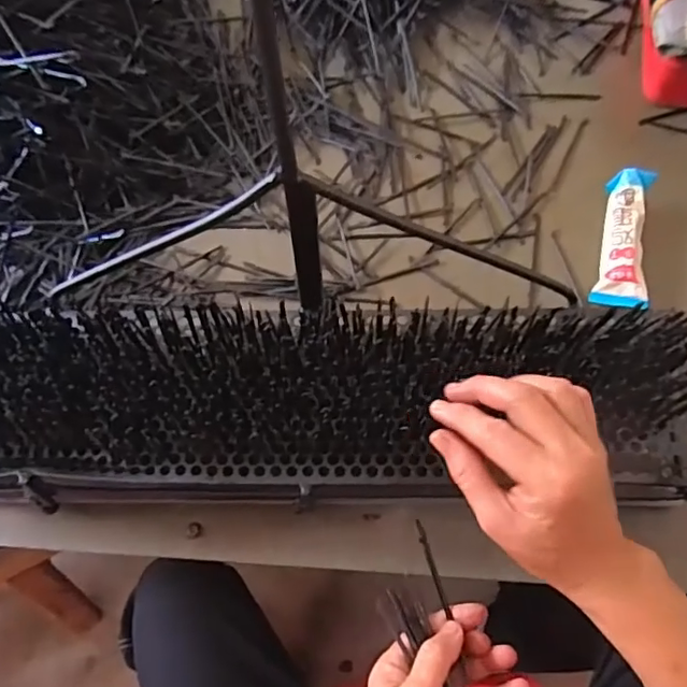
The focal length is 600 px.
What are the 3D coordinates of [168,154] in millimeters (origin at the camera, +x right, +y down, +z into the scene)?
(-183, -195, 645)

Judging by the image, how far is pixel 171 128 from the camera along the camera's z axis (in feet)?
2.142

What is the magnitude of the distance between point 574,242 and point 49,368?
486mm

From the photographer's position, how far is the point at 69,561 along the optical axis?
0.976m

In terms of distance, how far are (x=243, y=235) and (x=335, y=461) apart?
0.288 m

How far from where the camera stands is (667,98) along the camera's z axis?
26.58 inches

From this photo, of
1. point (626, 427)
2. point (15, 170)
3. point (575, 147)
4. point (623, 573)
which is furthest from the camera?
point (575, 147)

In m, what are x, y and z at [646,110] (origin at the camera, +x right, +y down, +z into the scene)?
(0.328, -0.250, 0.679)

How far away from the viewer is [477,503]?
33.5 cm

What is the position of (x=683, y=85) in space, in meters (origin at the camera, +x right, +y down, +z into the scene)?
(0.356, -0.268, 0.661)

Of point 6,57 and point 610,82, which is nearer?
point 6,57

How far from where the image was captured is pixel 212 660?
478 mm

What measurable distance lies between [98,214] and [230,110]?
18.0 cm

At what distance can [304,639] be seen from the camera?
3.177 ft

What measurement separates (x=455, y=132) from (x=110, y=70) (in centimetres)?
36.0

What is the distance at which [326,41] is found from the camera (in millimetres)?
725

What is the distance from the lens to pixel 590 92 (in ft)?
2.273

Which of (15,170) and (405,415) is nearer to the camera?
(405,415)

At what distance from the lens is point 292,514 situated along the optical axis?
48.6 cm

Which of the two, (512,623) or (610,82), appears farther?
(512,623)

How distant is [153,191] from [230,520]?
13.72 inches

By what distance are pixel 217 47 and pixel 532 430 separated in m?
0.620

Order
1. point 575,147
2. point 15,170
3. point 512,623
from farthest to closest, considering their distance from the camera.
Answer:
point 512,623
point 575,147
point 15,170
